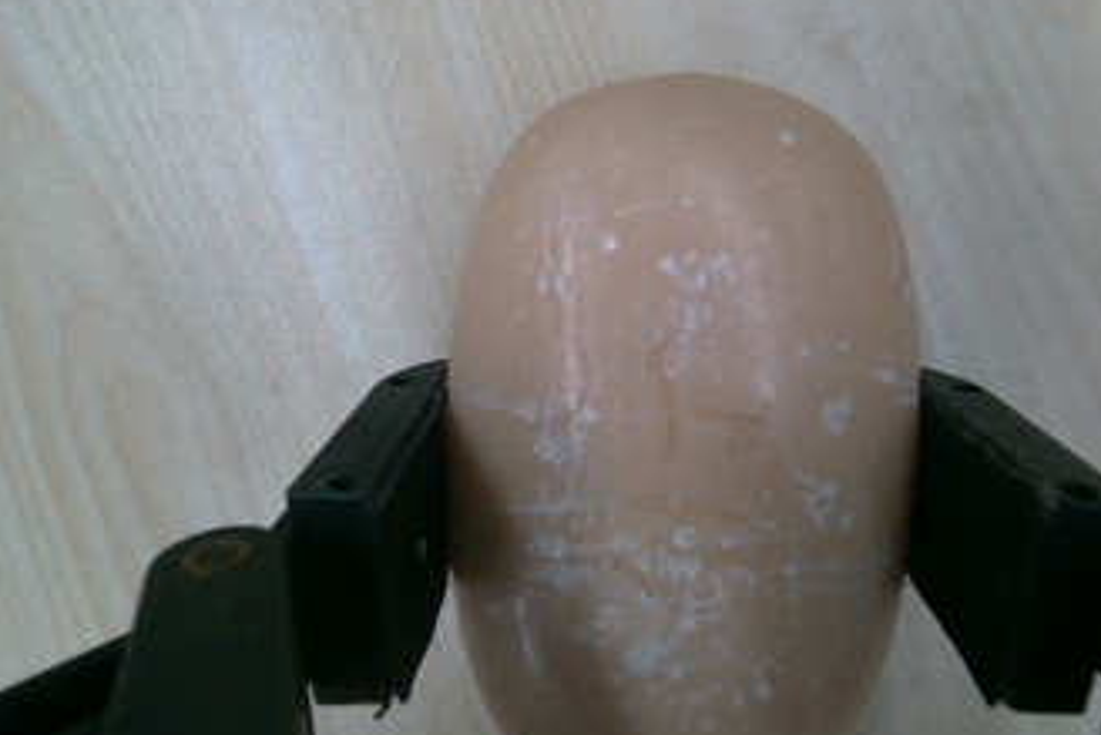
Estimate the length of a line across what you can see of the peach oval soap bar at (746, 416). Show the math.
Physical size ≈ 5.0 cm
Edge pixels: (451, 416), (914, 416)
Size in the image = 914 - 451 = 463 px
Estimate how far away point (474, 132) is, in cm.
11.4
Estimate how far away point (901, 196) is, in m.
0.114
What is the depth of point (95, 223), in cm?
11.5
